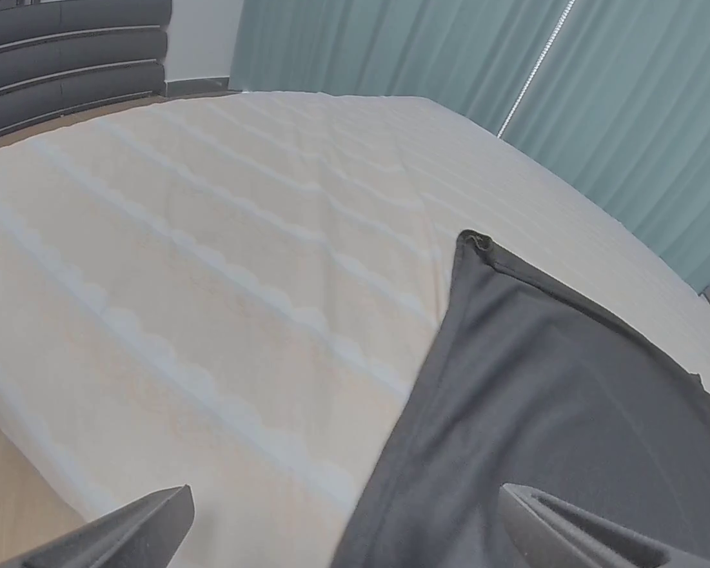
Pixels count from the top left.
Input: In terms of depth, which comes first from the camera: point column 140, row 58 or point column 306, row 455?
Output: Point column 306, row 455, I think.
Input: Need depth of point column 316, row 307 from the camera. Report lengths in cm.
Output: Its depth is about 22.1 centimeters.
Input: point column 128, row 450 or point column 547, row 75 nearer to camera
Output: That would be point column 128, row 450.
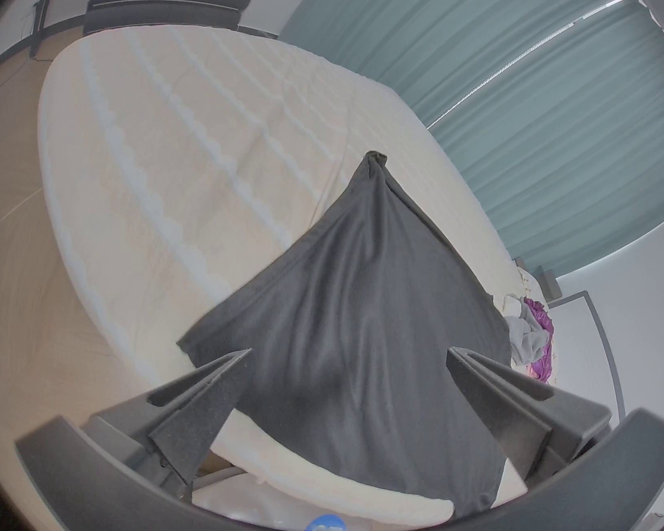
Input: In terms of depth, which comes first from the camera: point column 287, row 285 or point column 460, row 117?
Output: Point column 287, row 285, I think.
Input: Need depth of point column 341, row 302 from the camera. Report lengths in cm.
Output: Its depth is about 19.3 centimeters.
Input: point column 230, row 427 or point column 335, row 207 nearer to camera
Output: That would be point column 230, row 427.
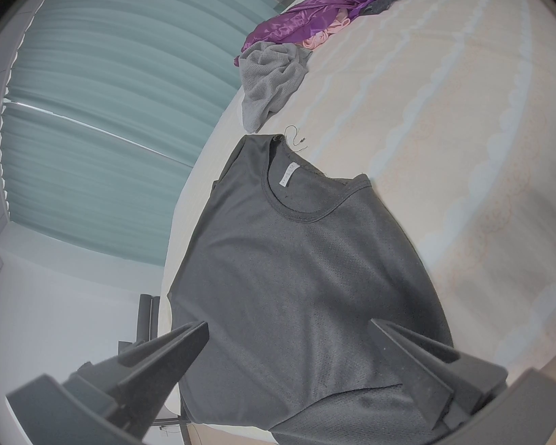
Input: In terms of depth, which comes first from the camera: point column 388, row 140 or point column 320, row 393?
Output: Point column 320, row 393, I think.
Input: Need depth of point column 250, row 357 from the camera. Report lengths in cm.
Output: Its depth is about 16.5 centimeters.
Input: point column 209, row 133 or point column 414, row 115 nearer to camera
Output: That would be point column 414, row 115.
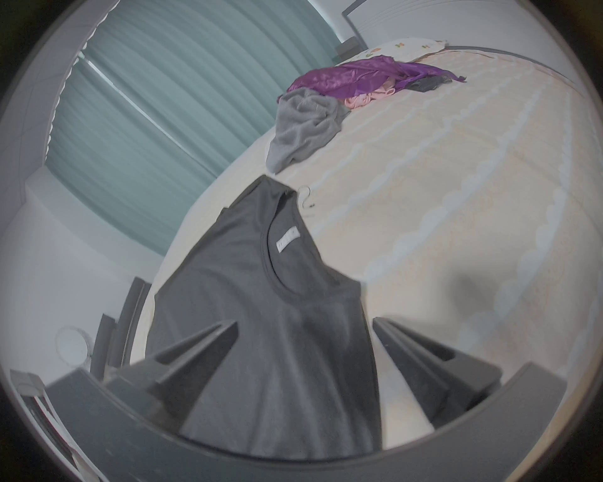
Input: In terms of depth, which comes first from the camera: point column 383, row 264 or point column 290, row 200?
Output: Point column 383, row 264, I think.
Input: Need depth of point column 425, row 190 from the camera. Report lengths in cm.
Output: Its depth is about 12.1 centimeters.
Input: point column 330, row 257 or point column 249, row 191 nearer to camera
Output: That would be point column 330, row 257.
